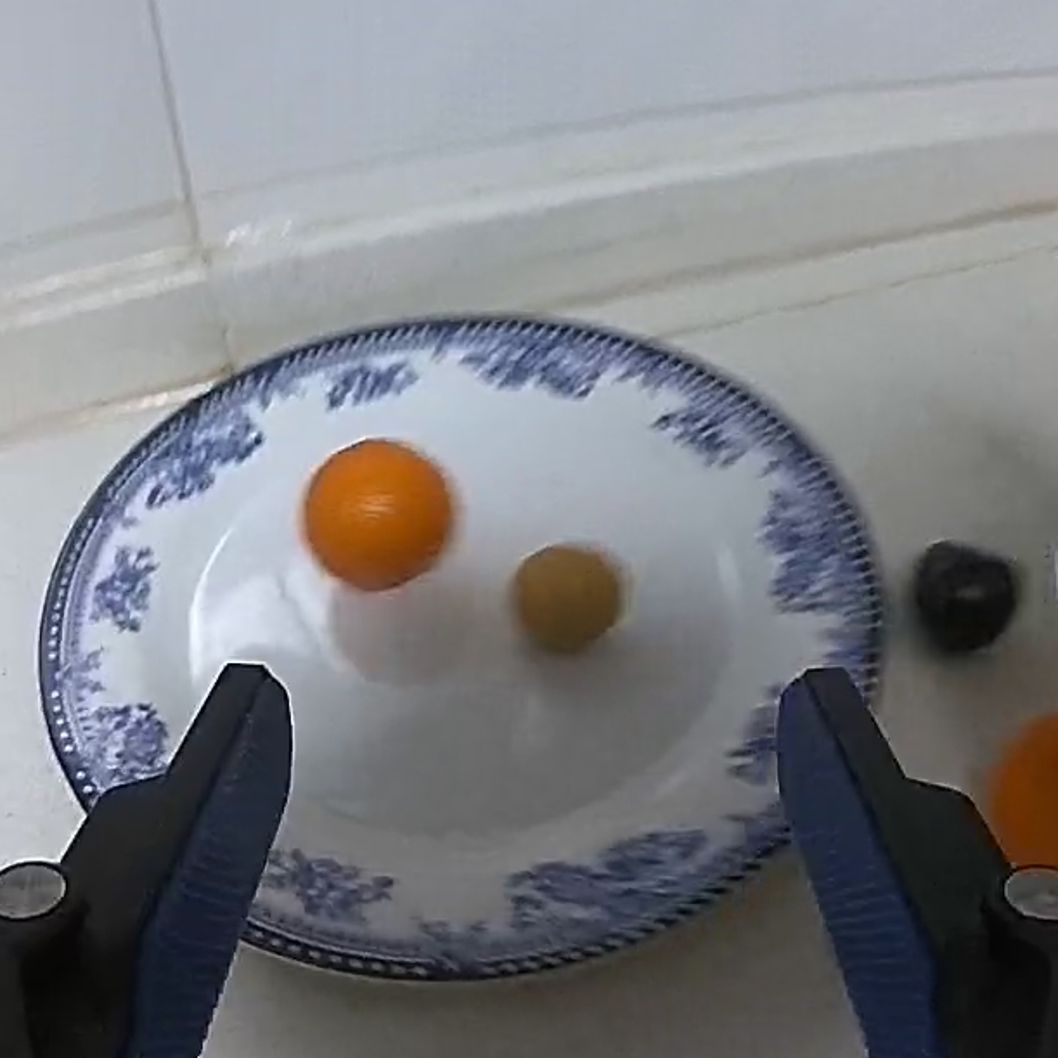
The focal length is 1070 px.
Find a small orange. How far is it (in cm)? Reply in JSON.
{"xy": [376, 503], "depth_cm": 24.9}
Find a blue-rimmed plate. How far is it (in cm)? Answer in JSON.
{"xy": [503, 809], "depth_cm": 22.9}
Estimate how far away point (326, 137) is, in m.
0.33
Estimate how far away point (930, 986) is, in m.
0.07
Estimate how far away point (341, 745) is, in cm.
24.3
